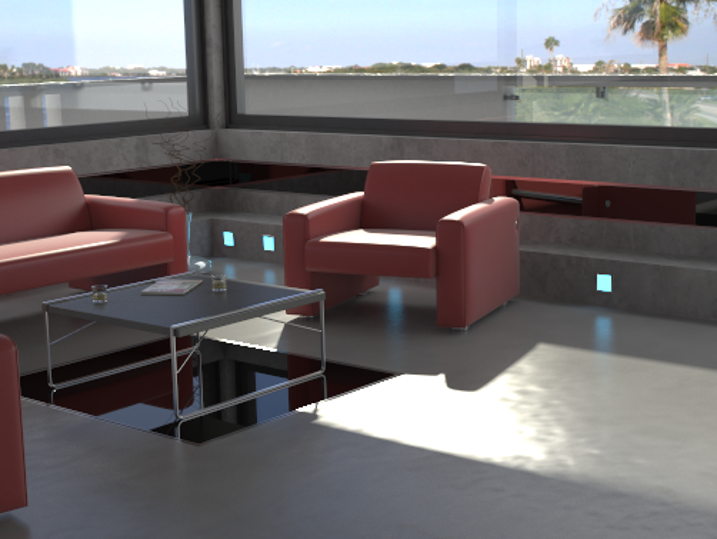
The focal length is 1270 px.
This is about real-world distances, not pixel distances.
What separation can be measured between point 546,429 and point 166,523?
70.4 inches

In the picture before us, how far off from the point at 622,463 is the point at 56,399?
8.96 ft

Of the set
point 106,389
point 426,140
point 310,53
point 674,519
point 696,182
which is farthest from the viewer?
point 310,53

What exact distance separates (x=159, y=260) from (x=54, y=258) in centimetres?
79

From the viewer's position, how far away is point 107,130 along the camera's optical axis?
9678 mm

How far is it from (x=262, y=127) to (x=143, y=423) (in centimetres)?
490

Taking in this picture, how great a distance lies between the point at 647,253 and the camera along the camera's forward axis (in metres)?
8.00

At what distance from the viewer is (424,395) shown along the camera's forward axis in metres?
6.03

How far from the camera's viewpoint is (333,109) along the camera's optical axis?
982cm

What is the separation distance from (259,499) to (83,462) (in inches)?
34.9

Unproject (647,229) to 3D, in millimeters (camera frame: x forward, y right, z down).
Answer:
(8046, 1841, -255)

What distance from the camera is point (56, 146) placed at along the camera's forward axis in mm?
9208

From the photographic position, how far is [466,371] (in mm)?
6452

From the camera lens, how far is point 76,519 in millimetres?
4562

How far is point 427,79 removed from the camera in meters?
9.20

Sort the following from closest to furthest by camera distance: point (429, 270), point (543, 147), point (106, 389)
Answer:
1. point (106, 389)
2. point (429, 270)
3. point (543, 147)

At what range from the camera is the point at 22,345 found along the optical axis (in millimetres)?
7223

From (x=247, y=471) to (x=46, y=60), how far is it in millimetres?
5155

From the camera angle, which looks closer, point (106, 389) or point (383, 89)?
point (106, 389)

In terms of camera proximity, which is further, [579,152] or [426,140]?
[426,140]

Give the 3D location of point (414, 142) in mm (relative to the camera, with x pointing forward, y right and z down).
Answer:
(9125, 407, -917)

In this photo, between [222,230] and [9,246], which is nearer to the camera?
[9,246]

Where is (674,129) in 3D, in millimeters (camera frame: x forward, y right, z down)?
(7972, 1997, -883)
